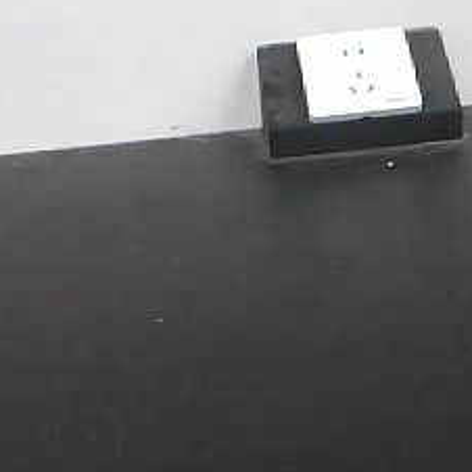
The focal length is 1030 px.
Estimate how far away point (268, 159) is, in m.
0.79
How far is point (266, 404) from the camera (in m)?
0.46
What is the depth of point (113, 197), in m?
0.73
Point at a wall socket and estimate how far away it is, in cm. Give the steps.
Location: (360, 74)
Endpoints: (304, 80), (414, 68)
Size in pixels = sqrt((414 - 304)^2 + (80 - 68)^2) = 111 px
Actual size ≈ 8.6 cm
Depth = focal length * actual size / size in pixels = 1030 * 8.6 / 111 = 79.8 cm
